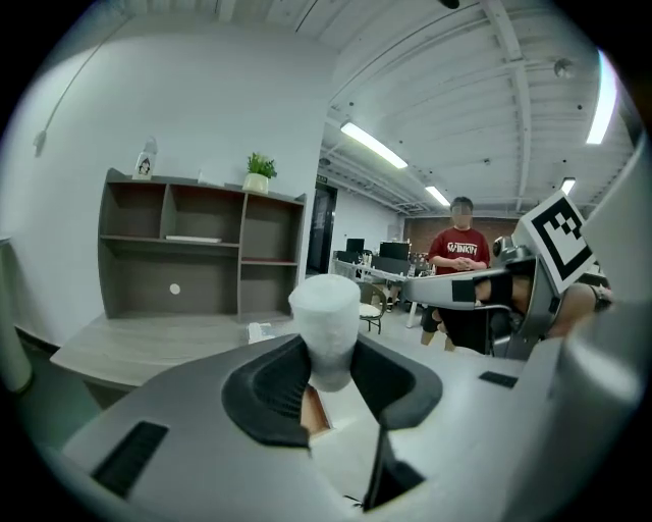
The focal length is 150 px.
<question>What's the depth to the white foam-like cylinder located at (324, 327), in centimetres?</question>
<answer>7.0 cm</answer>
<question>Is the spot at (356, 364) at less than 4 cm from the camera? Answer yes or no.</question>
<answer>no</answer>
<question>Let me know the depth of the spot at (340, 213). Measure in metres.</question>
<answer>3.610 m</answer>
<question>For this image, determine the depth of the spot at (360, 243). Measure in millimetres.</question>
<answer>3089 mm</answer>
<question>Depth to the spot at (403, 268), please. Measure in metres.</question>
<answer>2.126 m</answer>
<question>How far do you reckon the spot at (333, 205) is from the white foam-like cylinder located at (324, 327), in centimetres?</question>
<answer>365.1 cm</answer>
